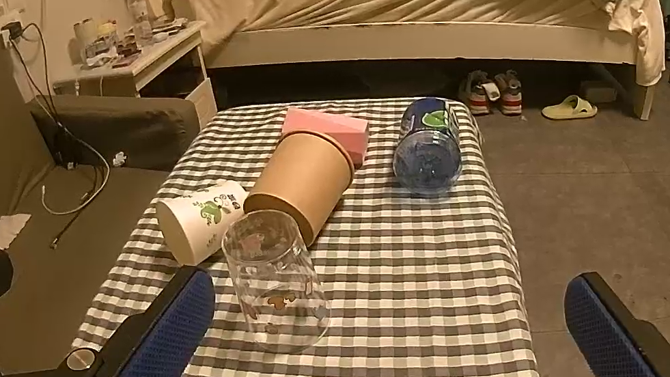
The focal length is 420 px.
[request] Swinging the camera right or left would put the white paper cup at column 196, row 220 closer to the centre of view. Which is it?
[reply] left
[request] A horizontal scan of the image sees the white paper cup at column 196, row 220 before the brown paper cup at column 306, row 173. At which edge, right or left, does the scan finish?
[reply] right
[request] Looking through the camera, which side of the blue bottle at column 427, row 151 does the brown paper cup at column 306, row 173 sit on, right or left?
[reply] left
